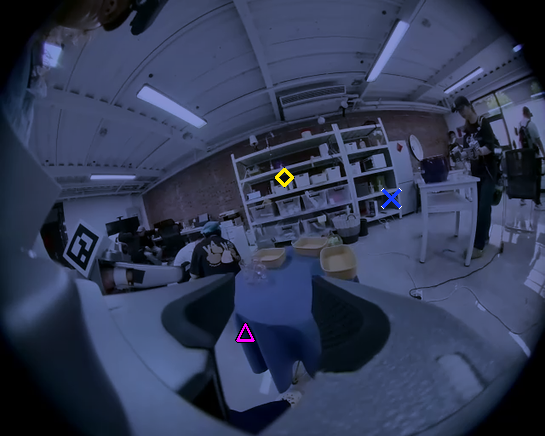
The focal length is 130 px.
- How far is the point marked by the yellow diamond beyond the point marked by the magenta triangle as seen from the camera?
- About 2.38 meters
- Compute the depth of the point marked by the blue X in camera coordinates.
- About 2.09 meters
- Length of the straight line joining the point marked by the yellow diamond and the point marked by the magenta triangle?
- About 2.68 meters
